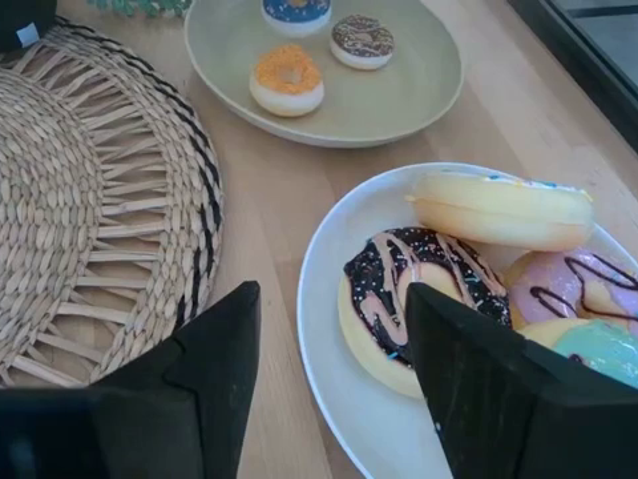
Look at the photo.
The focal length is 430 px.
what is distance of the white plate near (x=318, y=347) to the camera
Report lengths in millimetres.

199

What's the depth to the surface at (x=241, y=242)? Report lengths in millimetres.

235

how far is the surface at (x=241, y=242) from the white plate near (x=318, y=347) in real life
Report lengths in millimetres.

73

